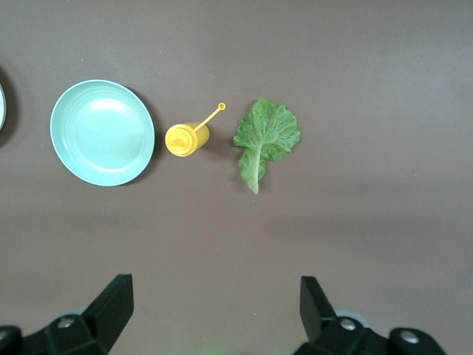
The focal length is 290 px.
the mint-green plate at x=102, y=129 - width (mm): 197
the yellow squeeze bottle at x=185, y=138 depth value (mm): 404
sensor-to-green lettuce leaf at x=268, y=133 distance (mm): 531
